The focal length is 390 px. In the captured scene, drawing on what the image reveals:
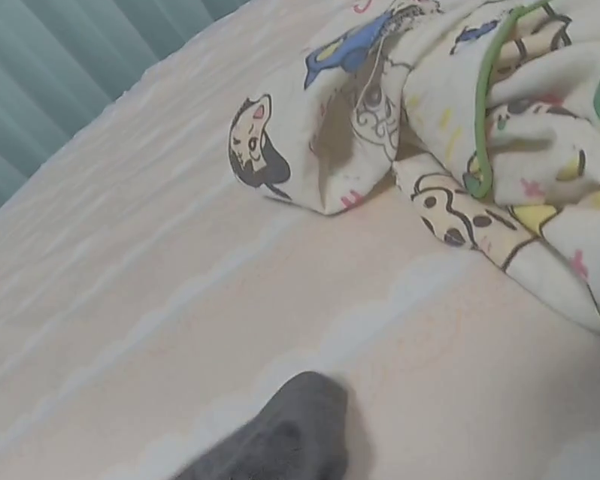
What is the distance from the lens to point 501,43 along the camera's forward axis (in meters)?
0.108

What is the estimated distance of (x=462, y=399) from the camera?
98 mm

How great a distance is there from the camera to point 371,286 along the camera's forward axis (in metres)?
0.139

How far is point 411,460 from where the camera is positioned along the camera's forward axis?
0.301ft

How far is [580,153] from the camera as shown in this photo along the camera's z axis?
9.0 cm

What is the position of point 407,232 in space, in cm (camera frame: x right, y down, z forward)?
(4.1, -0.3, 14.8)

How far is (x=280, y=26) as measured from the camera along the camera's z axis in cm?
48.0

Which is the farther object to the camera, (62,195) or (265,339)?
(62,195)

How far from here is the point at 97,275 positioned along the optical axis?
25.6 centimetres

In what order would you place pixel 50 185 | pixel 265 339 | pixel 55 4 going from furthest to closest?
pixel 55 4 > pixel 50 185 > pixel 265 339

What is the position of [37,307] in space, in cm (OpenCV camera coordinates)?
(-21.8, 5.1, 27.8)

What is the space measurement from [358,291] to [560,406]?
7.6cm

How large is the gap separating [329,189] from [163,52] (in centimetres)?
123.5

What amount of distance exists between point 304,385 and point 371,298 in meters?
0.042

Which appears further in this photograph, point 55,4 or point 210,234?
point 55,4

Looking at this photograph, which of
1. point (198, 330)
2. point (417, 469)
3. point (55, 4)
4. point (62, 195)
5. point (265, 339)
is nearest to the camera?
point (417, 469)

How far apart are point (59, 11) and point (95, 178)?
3.051 feet

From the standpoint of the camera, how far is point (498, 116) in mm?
109

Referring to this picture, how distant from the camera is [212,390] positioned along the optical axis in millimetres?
138

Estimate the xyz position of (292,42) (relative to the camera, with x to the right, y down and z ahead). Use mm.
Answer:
(-5, -213, 405)

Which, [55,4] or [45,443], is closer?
[45,443]

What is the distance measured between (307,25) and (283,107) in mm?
327

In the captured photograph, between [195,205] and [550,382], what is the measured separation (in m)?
0.215
